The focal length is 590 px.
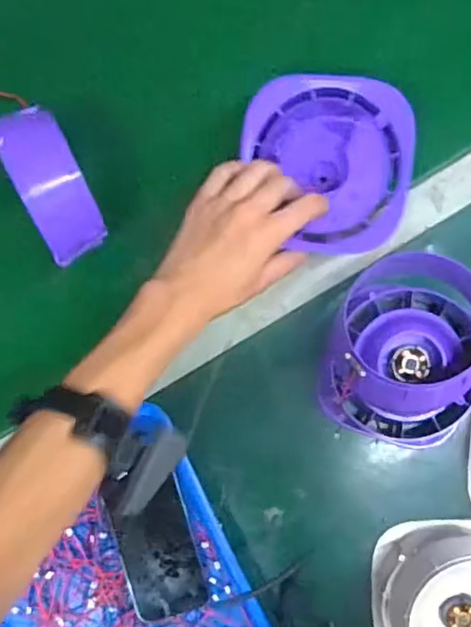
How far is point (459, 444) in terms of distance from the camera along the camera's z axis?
1.716 feet

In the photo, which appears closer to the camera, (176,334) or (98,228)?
(176,334)

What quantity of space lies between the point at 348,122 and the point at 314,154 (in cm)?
3.7

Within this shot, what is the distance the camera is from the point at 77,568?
0.53 m

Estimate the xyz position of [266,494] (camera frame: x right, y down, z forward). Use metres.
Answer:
(0.030, 0.177, 0.545)

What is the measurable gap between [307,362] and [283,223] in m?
0.15

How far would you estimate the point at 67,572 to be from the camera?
20.91 inches

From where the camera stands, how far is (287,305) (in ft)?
1.87

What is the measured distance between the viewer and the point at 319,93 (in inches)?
20.77

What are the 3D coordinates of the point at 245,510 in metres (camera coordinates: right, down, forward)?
(0.010, 0.191, 0.541)

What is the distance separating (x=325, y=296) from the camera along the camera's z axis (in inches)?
22.20

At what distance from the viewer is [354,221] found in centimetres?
51.5

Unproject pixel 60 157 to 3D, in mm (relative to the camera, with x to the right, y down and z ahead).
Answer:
(-142, -120, 520)

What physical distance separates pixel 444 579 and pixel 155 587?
263 mm

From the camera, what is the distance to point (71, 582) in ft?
1.74

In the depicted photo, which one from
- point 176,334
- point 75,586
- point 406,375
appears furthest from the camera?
point 75,586

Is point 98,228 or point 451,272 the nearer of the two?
point 451,272

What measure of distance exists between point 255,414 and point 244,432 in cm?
2.1

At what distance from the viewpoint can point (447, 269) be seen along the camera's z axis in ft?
1.60

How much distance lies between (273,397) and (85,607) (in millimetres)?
271

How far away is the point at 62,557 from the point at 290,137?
16.95 inches

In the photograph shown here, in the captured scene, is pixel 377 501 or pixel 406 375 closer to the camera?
pixel 406 375

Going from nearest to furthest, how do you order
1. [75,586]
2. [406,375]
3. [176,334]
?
[176,334] < [406,375] < [75,586]
